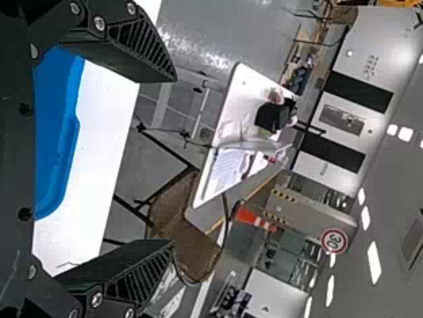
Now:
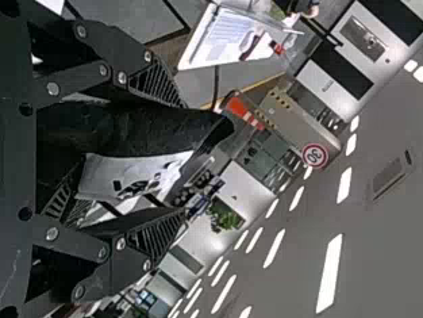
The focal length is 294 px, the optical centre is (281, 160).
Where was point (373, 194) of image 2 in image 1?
[406, 263]
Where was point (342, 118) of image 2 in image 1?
[348, 194]
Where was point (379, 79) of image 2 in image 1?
[368, 149]
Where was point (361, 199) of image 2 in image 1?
[396, 272]
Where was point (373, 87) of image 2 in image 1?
[366, 158]
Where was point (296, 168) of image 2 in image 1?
[319, 258]
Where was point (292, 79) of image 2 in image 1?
[289, 172]
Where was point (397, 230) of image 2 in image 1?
out of view
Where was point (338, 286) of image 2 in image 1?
out of view
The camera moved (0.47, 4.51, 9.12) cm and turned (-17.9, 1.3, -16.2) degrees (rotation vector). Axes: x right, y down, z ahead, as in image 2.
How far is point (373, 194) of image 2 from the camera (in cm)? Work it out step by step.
In image 1: (406, 263)
Lens distortion: small
With the camera's turn undone = (406, 263) rotated by (17.9, -1.3, 16.2) degrees = (371, 195)
Shift in x = 371 − 373 = -2 px, too small to triangulate
Depth ≈ 407.7 cm
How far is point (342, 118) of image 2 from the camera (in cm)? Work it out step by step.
In image 1: (348, 194)
Lens distortion: small
With the camera's turn undone = (348, 194) rotated by (17.9, -1.3, 16.2) degrees = (342, 119)
Shift in y = 119 − 118 = 1 px, too small to triangulate
Depth ≈ 882.2 cm
